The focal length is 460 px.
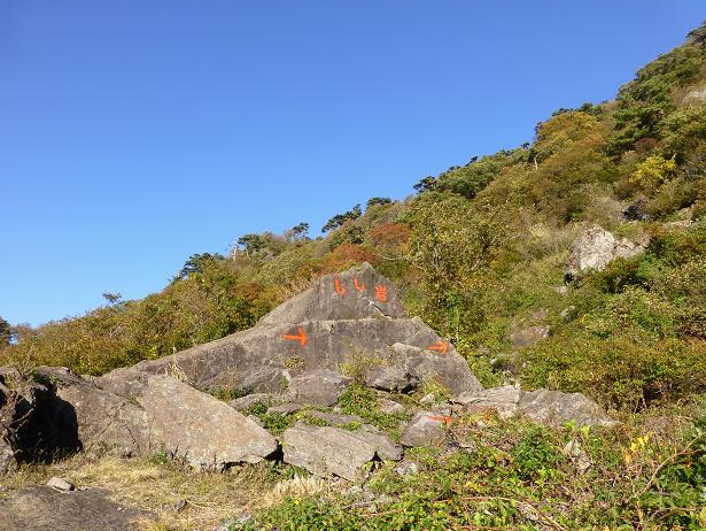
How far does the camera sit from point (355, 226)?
4497 cm

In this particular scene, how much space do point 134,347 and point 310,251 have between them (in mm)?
30066

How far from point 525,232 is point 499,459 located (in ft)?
80.3

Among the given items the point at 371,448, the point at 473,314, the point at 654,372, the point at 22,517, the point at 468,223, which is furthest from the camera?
the point at 468,223

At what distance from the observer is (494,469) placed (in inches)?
187

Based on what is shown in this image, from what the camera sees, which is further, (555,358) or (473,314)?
(473,314)

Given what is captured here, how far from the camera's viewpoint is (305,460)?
673cm

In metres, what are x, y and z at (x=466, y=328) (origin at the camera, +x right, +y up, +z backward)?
(3.77, -2.08, -15.18)

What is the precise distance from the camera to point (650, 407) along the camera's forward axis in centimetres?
832

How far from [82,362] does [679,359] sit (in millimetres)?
15589

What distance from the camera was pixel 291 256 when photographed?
43.3 m

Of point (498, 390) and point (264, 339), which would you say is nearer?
point (498, 390)

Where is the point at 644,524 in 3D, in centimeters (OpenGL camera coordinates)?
(192, -170, -301)

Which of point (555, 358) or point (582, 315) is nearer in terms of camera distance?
point (555, 358)

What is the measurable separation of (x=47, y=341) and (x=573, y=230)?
86.7 feet

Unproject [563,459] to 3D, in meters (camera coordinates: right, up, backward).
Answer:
(2.04, -1.88, -4.44)

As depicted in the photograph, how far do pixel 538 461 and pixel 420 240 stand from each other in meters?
12.9

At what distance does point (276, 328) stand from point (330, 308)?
7.71ft

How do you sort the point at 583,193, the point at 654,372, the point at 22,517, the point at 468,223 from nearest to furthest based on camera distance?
1. the point at 22,517
2. the point at 654,372
3. the point at 468,223
4. the point at 583,193

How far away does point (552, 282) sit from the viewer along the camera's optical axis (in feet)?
70.6

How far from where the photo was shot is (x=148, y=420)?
26.5ft

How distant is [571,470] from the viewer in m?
4.24

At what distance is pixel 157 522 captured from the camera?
5264 millimetres
